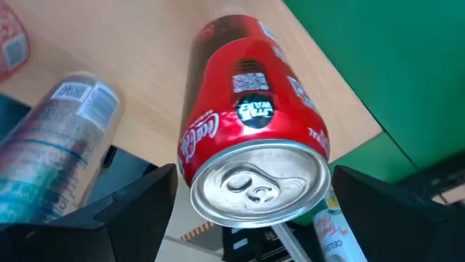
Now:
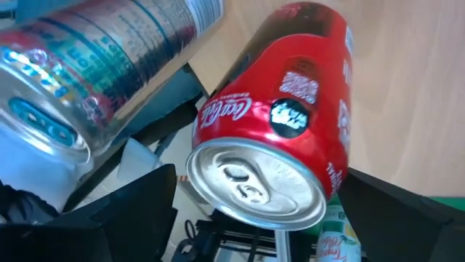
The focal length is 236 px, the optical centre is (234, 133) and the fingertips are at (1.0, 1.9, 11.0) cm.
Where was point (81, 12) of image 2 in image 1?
out of view
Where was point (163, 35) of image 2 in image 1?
[68, 151]
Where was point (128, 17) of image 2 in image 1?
[30, 157]
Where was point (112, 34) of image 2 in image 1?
[21, 178]
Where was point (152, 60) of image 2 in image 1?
[67, 176]
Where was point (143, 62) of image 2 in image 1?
[59, 183]
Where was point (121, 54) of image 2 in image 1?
[35, 189]
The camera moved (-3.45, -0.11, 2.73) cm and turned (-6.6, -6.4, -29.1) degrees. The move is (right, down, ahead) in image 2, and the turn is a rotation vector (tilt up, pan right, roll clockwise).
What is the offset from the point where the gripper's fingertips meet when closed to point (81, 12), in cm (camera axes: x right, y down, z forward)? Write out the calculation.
Same point in image 1: out of view, so can't triangulate
Depth by eye ≈ 9.0 cm
Right of the camera ≈ -6.0 cm
Down from the camera ≈ -4.7 cm
From the fingertips = (right, down, depth) − fingertips = (-6.0, -4.7, 9.0) − (1.0, 1.9, 11.0) = (-7.0, -6.6, -2.0) cm
Between the fingers? no
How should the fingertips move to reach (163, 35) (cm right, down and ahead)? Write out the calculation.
Same point in image 1: (68, 151)
Lens distortion: small
With the camera's turn undone = (68, 151) rotated by (6.6, 6.4, 29.1) degrees = (119, 52)
Parallax in x = 119 − 163 = -44 px
Pixels from centre = 119 − 234 = -115 px
Depth = (focal length × move right − pixels from centre × move ahead) ÷ parallax = (236 × (-3.45) − (-115) × 2.73) ÷ (-44) = (-814.2 − (-313.95)) ÷ (-44) = -500.25 ÷ (-44) = 11.4 cm
Right of the camera = (x − centre x) × depth ÷ focal length = (163 − 234) × 11.4 ÷ 236 = -3.4 cm
Down from the camera = (y − centre y) × depth ÷ focal length = (35 − 133) × 11.4 ÷ 236 = -4.7 cm
From the fingertips = (right, down, depth) − fingertips = (-3.4, -4.7, 11.4) − (1.0, 1.9, 11.0) = (-4.4, -6.6, 0.4) cm
Between the fingers? no
